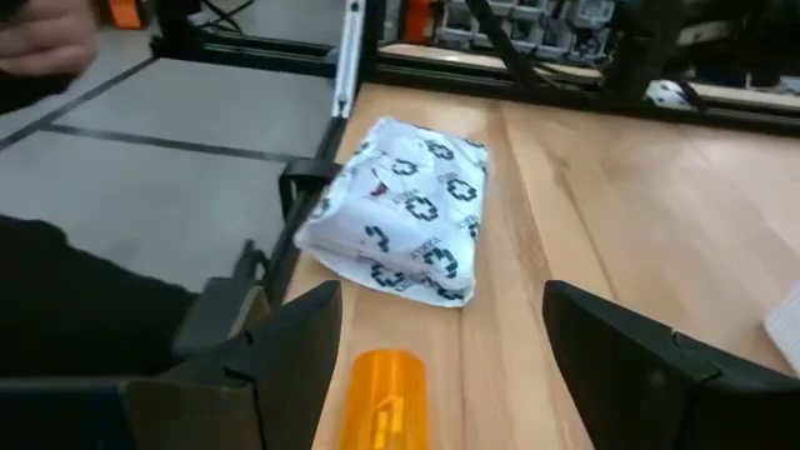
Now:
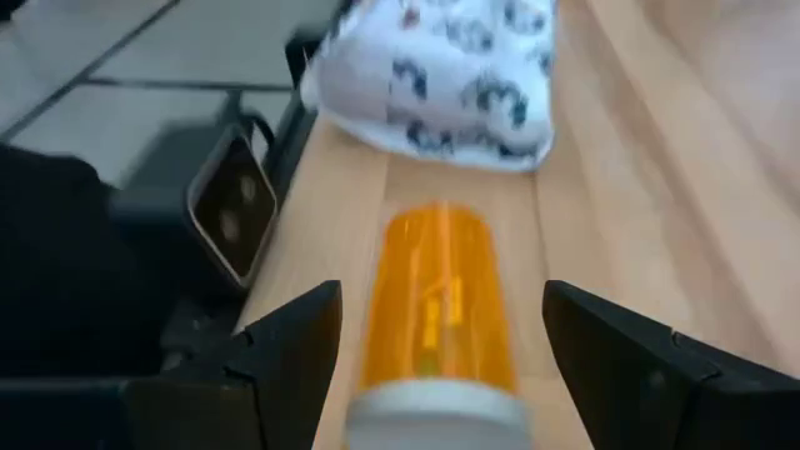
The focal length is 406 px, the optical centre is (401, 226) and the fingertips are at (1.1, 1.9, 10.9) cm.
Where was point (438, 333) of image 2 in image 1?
[385, 438]
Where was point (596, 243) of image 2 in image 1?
[499, 367]
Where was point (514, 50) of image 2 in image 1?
[452, 219]
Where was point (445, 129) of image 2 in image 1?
[400, 271]
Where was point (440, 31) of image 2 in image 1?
[401, 202]
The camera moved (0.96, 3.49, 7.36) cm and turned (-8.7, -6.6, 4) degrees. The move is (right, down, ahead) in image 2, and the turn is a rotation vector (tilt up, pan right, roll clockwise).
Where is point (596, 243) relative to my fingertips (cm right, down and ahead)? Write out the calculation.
Same point in image 1: (499, 367)
Lens distortion: small
Corrected for the turn = (499, 367) rotated by (8.7, 6.6, -4) degrees = (553, 296)
Shift in y = 296 - 243 = 53 px
Pixels from centre = 296 - 226 = 70 px
Depth = (focal length * move down - pixels from centre * move ahead) / shift = (406 * 3.49 - 70 * 7.36) / 53 = (1416.94 - 515.2) / 53 = 901.74 / 53 = 17.0 cm
Right of the camera = (x - centre x) * depth / focal length = (596 - 401) * 17.0 / 406 = 8.2 cm
Down from the camera = (y - centre y) * depth / focal length = (243 - 226) * 17.0 / 406 = 0.7 cm
From the fingertips = (right, down, depth) - fingertips = (8.2, 0.7, 17.0) - (1.1, 1.9, 10.9) = (7.1, -1.2, 6.1) cm
Between the fingers? no
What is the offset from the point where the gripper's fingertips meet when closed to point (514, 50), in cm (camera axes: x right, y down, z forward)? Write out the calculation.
Same point in image 1: (452, 219)
Lens distortion: small
Corrected for the turn = (452, 219) rotated by (8.7, 6.6, -4) degrees = (499, 150)
Shift in y = 150 - 50 = 100 px
Pixels from centre = 150 - 226 = -76 px
Depth = (focal length * move down - pixels from centre * move ahead) / shift = (406 * 3.49 - (-76) * 7.36) / 100 = (1416.94 - (-559.36)) / 100 = 1976.3 / 100 = 19.8 cm
Right of the camera = (x - centre x) * depth / focal length = (514 - 401) * 19.8 / 406 = 5.5 cm
Down from the camera = (y - centre y) * depth / focal length = (50 - 226) * 19.8 / 406 = -8.6 cm
From the fingertips = (right, down, depth) - fingertips = (5.5, -8.6, 19.8) - (1.1, 1.9, 10.9) = (4.4, -10.5, 8.9) cm
Between the fingers? no
